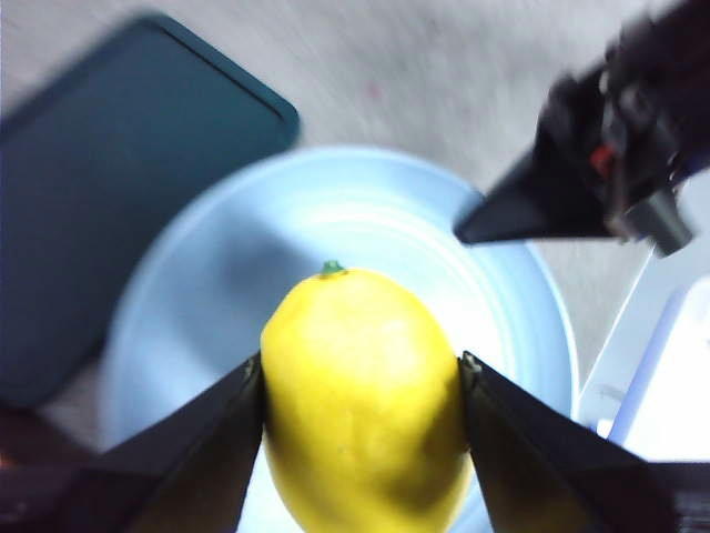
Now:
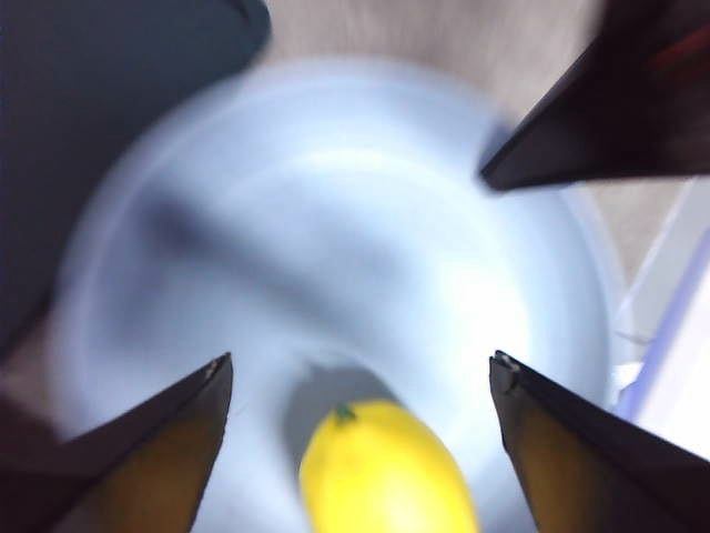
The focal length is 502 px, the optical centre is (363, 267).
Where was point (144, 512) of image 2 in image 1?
on the gripper
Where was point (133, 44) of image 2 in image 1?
[185, 136]
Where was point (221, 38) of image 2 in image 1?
[256, 133]
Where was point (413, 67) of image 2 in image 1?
[413, 157]
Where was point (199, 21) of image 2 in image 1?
[239, 119]
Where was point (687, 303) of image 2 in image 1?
[654, 360]
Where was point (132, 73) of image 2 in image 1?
[183, 159]
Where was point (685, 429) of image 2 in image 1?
hidden
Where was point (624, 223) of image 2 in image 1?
[595, 289]
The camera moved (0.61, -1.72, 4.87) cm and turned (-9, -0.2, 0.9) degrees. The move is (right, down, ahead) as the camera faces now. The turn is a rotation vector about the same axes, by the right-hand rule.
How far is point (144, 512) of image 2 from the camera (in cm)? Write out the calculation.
Match in image 1: it moves with the camera, so can't triangulate
Estimated depth ≈ 7.0 cm
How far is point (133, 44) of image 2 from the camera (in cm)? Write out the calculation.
Match in image 1: (185, 136)
Lens distortion: small
Corrected for the turn = (185, 136) rotated by (9, 0.2, -0.9) degrees = (174, 51)
Shift in x = 174 - 133 = 41 px
Pixels from centre = 174 - 363 = -189 px
Depth = (focal length · move right - pixels from centre · move ahead) / shift = (502 · 0.61 - (-189) · 4.87) / 41 = (306.22 - (-920.43)) / 41 = 1226.65 / 41 = 29.9 cm
